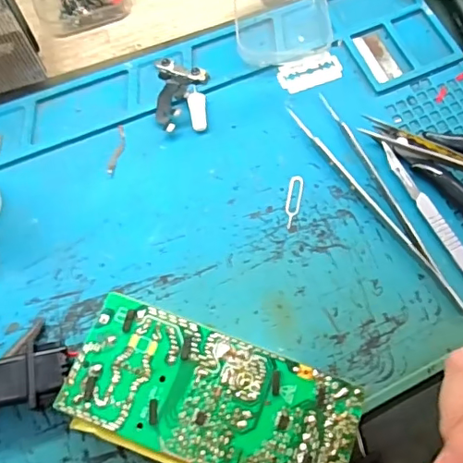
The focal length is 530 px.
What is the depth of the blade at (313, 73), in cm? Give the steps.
Opposite edges: (278, 82), (340, 62)
Physical size ~ 4.3 cm
Size in the image = sqrt((340 - 278)**2 + (82 - 62)**2) = 65 px
Distance from the camera = focal length * physical size / size in the image = 530 * 4.3 / 65 = 35.1 cm
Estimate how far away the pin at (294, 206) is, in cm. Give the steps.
Opposite edges: (298, 175), (288, 229)
Physical size ~ 3.2 cm
Size in the image = sqrt((298 - 288)**2 + (229 - 175)**2) = 55 px
Distance from the camera = focal length * physical size / size in the image = 530 * 3.2 / 55 = 30.8 cm
